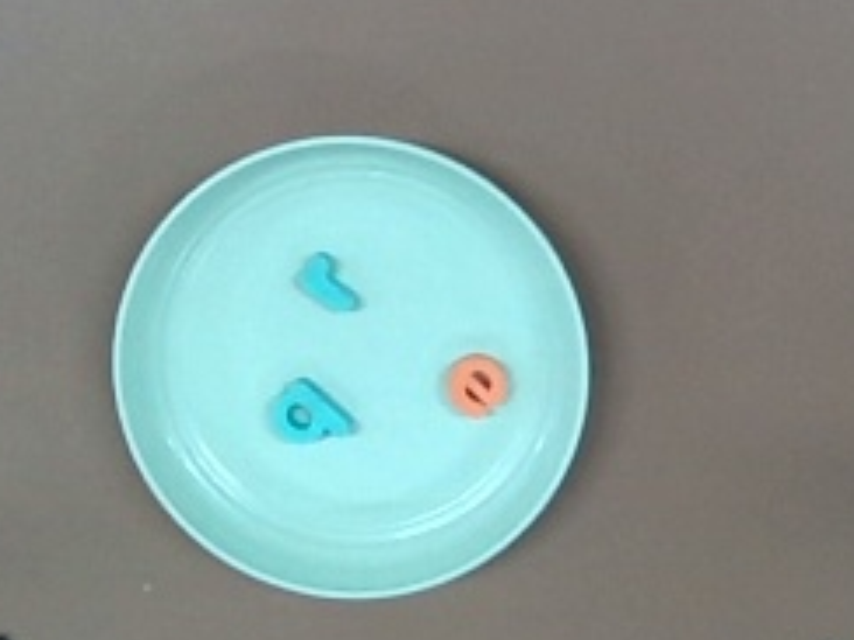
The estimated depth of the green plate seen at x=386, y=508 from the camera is 59.2 centimetres.
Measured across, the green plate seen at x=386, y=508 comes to 19.8 centimetres.
